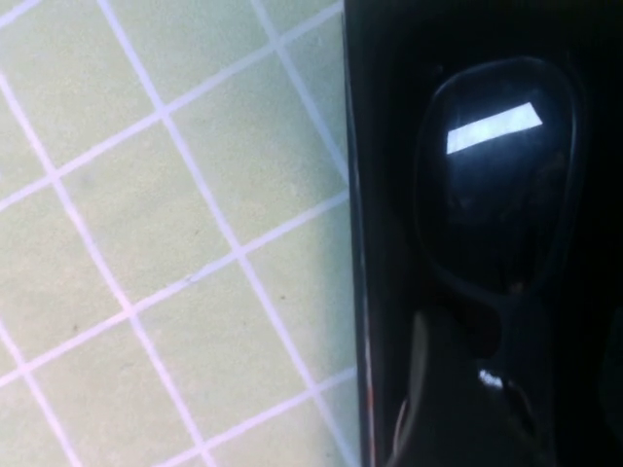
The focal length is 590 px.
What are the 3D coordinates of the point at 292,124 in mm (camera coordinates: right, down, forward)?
(-5, -36, 175)

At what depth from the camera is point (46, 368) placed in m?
0.19

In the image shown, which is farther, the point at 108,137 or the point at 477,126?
the point at 108,137

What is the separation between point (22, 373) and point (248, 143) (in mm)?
104

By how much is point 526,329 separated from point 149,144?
12.2cm

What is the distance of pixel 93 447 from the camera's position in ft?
0.62

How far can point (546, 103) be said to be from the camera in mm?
158

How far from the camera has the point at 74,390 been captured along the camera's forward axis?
19.0 cm

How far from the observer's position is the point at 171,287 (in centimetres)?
18.3

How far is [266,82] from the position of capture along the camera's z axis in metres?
0.17

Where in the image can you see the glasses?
[496,186]

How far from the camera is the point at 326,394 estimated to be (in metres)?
0.18

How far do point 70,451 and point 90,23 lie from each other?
0.14 meters

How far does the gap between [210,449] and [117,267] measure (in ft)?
0.21

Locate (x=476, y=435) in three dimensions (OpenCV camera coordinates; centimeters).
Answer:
(1.7, 2.0, 6.2)

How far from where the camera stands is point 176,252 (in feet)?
0.60

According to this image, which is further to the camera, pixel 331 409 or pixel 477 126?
pixel 331 409
